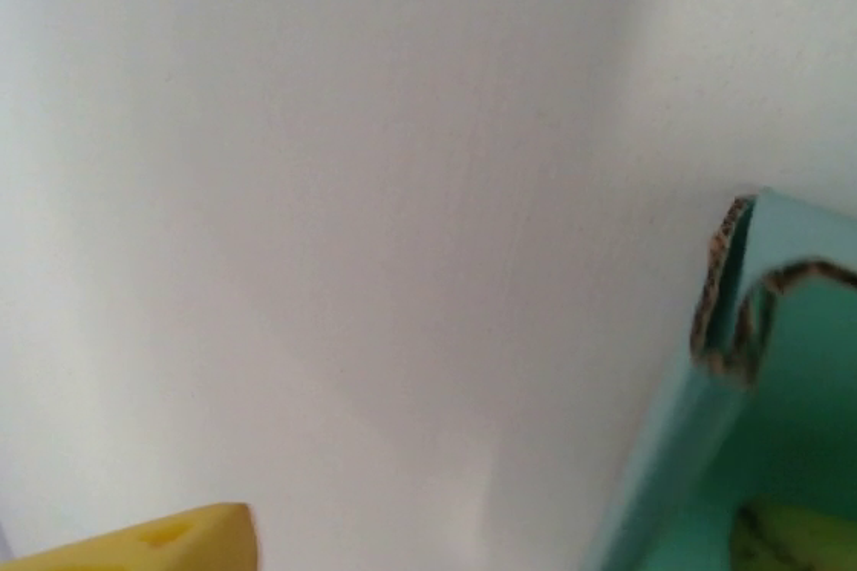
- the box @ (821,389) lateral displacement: right 0.045 m
